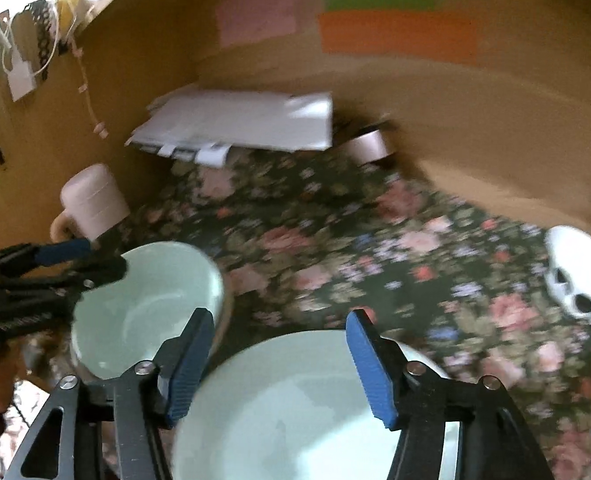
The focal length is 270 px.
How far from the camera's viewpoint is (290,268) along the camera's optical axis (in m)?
0.295

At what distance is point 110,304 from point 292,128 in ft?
0.865

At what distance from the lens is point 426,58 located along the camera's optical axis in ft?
0.821

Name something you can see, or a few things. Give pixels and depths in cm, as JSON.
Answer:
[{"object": "pale plate", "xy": [308, 441], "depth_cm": 15.7}]

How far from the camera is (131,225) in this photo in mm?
328

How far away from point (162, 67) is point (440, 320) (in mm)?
540

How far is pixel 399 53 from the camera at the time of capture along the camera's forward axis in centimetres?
26.4

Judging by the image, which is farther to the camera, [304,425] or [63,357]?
[63,357]

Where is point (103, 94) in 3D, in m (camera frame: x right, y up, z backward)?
(-0.280, 0.222, -0.288)

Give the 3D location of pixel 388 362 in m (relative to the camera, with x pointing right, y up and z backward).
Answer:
(0.030, -0.038, -0.077)

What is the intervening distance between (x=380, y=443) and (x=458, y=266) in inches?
8.01

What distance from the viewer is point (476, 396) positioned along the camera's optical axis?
0.060 metres

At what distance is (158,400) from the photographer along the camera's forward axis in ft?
0.194

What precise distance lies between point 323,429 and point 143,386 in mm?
155

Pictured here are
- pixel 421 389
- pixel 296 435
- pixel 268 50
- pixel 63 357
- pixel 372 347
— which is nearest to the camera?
pixel 421 389

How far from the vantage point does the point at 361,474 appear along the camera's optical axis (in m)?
0.131

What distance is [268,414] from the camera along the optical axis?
171 mm
